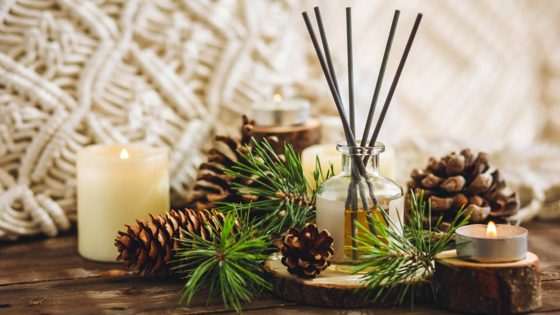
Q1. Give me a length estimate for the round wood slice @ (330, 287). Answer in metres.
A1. About 0.090 m, I think.

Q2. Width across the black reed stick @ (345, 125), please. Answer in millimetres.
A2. About 4 mm.

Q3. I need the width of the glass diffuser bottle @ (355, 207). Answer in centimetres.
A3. 5.0 cm

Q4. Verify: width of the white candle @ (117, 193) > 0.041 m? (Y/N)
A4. Y

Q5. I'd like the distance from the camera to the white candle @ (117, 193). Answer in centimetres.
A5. The white candle @ (117, 193) sits about 57.1 cm away.

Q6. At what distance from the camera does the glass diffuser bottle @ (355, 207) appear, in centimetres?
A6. About 49.9 cm from the camera.

